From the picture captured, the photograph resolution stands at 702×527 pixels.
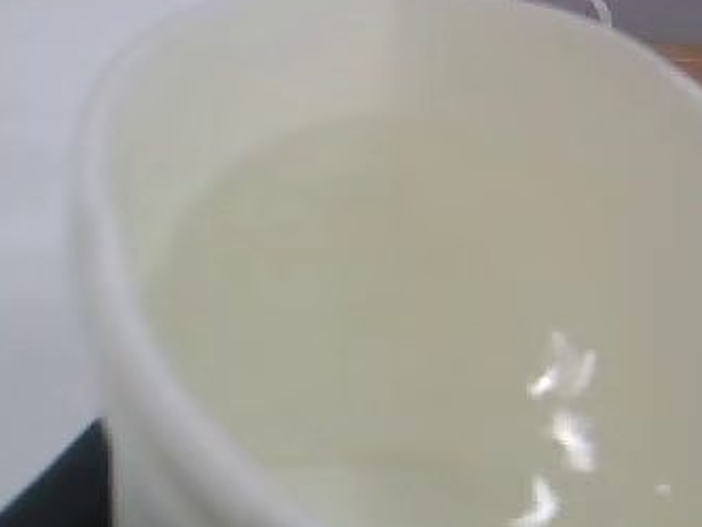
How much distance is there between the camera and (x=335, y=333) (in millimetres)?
126

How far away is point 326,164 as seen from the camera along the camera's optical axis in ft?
0.396

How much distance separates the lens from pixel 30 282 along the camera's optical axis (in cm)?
30.7

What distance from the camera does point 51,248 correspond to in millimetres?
320

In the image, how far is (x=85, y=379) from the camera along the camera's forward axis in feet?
0.920

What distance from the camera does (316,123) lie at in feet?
0.392

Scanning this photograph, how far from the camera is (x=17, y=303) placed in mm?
300

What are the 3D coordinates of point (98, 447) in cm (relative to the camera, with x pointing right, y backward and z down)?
(-2.6, -10.9, 1.9)

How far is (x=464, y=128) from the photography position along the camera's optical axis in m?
0.120

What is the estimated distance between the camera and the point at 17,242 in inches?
12.59
